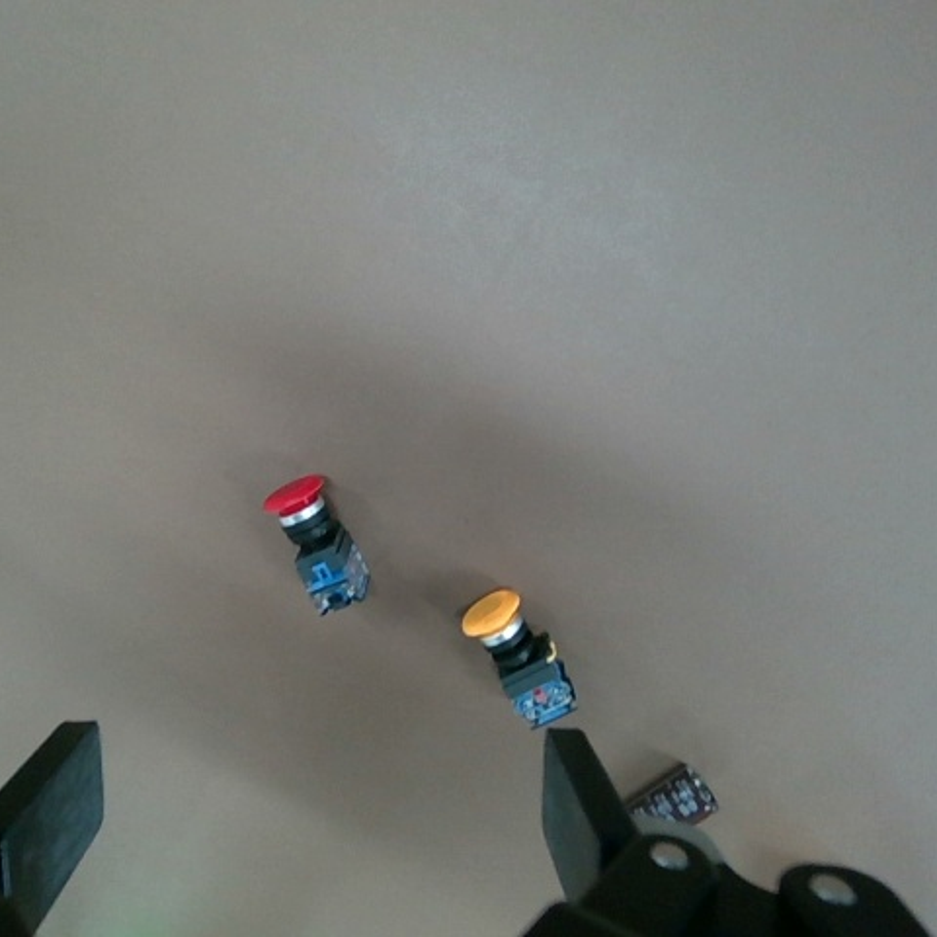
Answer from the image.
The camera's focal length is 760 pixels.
Horizontally, the red button at <313, 531> is offset from the gripper to the left.
The orange-yellow button at <516, 645> lies to the gripper's right.
